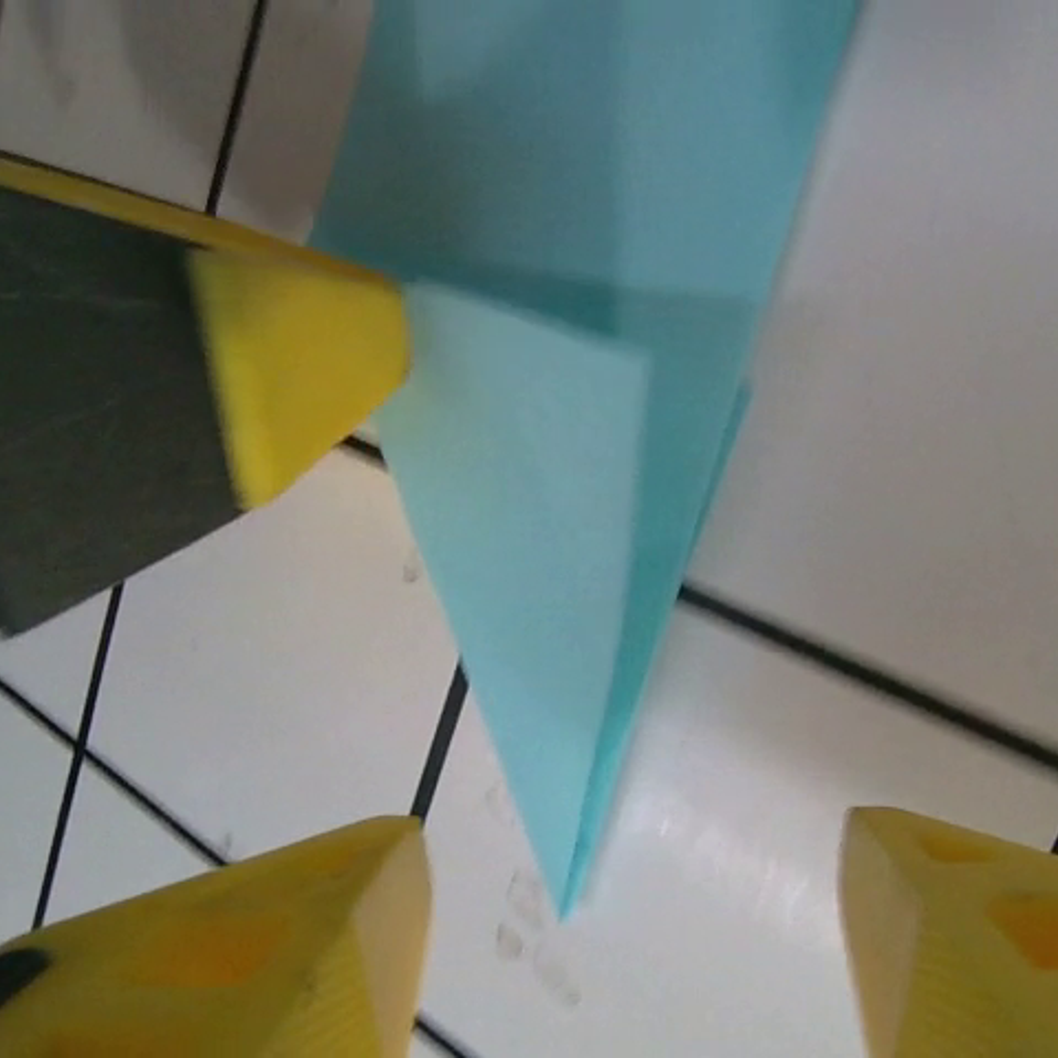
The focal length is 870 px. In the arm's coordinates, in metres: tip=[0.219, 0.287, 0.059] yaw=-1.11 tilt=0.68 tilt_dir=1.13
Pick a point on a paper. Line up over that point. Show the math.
Paper: at (576, 175)
Where the gripper would land: (769, 768)
Offset right in the image ≈ -0.029 m
Offset up in the image ≈ 0.101 m
Image right, in the arm's axes = (cos(yaw), sin(yaw)) = (cos(-1.11), sin(-1.11)) = (0.445, -0.896)
Image up, in the arm's axes = (-sin(yaw), cos(yaw)) = (0.896, 0.445)
Move = offset right × image right + offset up × image up = -0.029 × (0.445, -0.896) + 0.101 × (0.896, 0.445) = (0.078, 0.071) m
New position = tip + move = (0.219, 0.287) + (0.078, 0.071) = (0.297, 0.358) m
Distance to move = √(0.078² + 0.071²) = 0.105 m
Already lined up (within 0.02 m)? 0.105 ≥ 0.02, so no
